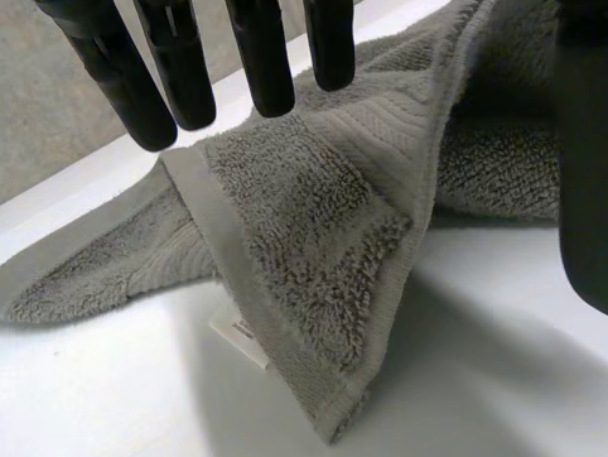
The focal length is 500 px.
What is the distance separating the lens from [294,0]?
2.164ft

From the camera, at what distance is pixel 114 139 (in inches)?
25.16

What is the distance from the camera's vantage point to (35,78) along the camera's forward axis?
0.588 metres

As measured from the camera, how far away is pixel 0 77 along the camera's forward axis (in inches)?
22.65

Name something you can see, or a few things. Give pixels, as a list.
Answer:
- small white tag [237, 333]

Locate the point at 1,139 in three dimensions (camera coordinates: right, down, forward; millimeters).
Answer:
(-353, -104, 597)

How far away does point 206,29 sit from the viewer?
63.4cm

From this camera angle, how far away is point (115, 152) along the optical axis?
0.589 meters

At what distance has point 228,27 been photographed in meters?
0.643

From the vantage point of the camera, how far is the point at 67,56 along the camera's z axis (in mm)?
591
